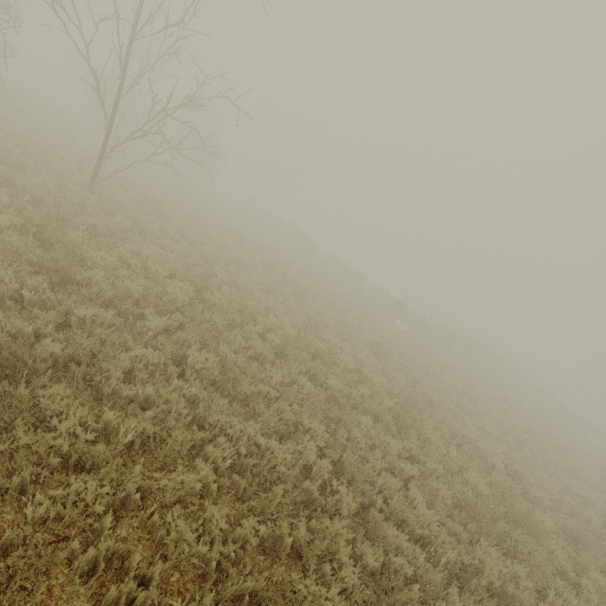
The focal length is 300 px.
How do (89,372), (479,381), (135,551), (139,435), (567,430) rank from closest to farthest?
(135,551)
(139,435)
(89,372)
(479,381)
(567,430)

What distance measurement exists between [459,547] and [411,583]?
5.55ft

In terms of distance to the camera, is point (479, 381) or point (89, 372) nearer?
point (89, 372)

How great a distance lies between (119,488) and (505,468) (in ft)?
40.1

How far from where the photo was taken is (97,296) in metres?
6.30

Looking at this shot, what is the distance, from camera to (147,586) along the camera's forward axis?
313 centimetres

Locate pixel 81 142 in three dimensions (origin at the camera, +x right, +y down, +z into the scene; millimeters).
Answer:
(-12097, -8781, 16578)

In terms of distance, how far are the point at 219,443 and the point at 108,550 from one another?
190cm

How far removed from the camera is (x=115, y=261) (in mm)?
7719

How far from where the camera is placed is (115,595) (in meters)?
2.79

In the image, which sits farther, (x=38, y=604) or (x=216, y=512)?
(x=216, y=512)

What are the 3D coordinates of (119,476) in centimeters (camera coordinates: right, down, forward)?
(-215, 204, 356)

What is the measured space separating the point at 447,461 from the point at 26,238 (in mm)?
11771

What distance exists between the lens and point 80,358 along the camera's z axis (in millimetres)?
5051

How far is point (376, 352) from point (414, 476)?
606cm

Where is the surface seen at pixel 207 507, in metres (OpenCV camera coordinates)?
(-1.20, 2.58, 3.81)

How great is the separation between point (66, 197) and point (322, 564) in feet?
38.0

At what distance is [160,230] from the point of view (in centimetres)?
1196

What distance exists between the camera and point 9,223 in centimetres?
654

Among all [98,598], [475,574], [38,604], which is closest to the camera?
[38,604]

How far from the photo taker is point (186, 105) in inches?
379

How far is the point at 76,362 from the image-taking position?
5.00 metres

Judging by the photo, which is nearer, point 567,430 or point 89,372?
point 89,372
